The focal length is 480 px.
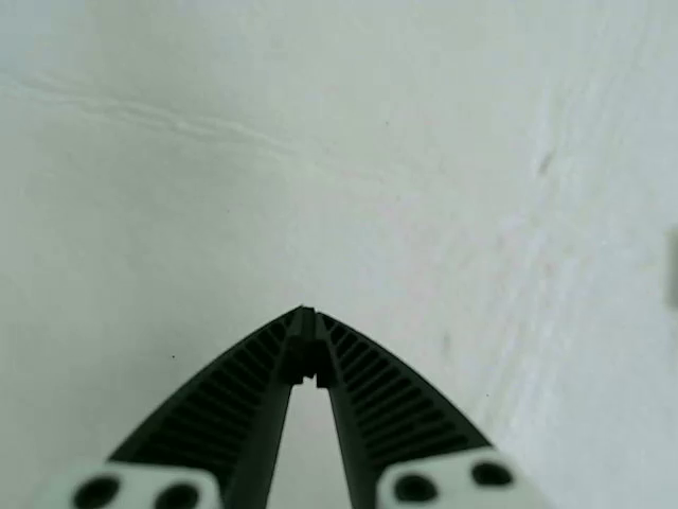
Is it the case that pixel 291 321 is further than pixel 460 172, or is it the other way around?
pixel 460 172

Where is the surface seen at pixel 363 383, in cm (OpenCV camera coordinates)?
(0.5, 2.7, 10.2)

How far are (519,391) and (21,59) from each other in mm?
304

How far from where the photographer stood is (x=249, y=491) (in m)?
0.083

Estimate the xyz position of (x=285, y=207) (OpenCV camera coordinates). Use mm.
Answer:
(-26, -23, 232)

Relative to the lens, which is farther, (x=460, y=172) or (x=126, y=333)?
(x=126, y=333)

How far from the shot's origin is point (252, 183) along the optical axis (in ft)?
0.770

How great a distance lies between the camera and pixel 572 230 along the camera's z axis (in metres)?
0.208

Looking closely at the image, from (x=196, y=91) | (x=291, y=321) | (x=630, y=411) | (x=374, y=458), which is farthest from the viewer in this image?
(x=196, y=91)

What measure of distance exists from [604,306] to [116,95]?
10.01 inches

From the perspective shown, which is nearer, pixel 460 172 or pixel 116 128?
pixel 460 172

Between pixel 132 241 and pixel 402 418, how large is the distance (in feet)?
0.653

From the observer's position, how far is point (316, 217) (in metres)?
0.229

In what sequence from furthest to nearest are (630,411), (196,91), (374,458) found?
(196,91) → (630,411) → (374,458)

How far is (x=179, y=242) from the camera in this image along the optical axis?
0.243 metres

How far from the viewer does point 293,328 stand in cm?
12.2

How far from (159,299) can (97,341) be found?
42 mm

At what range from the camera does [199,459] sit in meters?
0.083

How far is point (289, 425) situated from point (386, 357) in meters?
0.143

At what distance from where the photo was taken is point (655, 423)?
20.3cm

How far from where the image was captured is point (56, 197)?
0.837ft

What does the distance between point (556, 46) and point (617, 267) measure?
0.323 ft

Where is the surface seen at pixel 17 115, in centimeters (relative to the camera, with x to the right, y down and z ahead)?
(-17.3, -7.5, 25.9)
